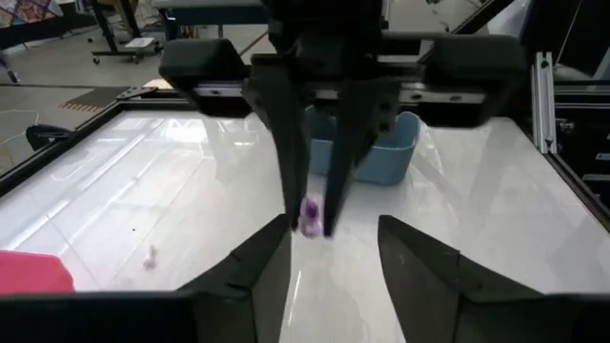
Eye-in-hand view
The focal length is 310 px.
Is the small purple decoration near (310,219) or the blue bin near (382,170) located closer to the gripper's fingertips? The small purple decoration.
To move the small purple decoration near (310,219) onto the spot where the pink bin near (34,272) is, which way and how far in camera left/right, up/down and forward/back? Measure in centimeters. Left: 21.6 cm; down: 5.4 cm; forward: 8.0 cm.
